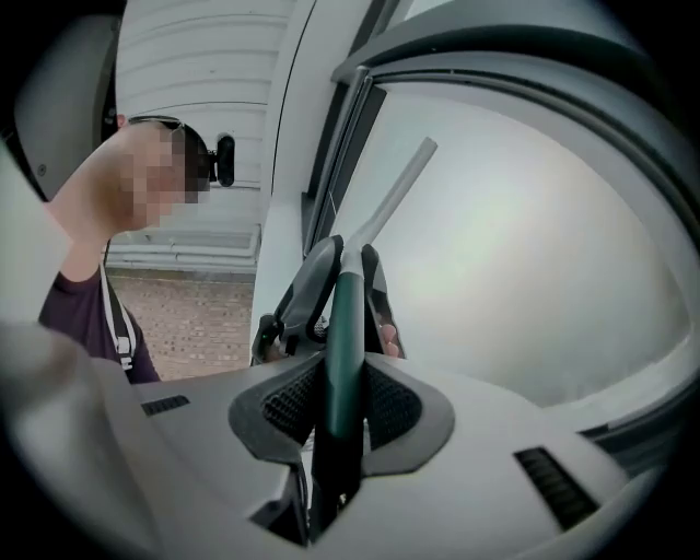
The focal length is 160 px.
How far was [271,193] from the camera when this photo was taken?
4.403ft

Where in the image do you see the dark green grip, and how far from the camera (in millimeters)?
[343, 327], 100 millimeters

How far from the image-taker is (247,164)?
48.29 inches

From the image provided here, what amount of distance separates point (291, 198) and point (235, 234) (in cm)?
112.7

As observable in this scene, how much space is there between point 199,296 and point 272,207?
1.49 meters

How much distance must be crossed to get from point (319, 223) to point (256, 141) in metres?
1.21

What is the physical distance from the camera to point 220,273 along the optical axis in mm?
1814

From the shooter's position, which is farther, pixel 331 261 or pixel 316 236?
pixel 316 236

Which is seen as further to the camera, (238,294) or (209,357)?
(238,294)

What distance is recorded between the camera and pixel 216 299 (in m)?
1.64

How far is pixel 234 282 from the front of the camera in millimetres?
1835

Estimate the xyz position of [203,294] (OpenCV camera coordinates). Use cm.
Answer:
(-173.3, 21.9, 160.3)

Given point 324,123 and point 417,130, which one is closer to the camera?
point 417,130

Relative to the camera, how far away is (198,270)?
5.452 ft

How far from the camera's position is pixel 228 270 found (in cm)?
179.5

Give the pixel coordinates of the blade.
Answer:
[395,187]

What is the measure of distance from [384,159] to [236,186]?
1.66m

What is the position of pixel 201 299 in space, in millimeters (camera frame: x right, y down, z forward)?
(-1737, 268, 1567)

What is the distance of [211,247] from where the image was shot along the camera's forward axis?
1.52 m
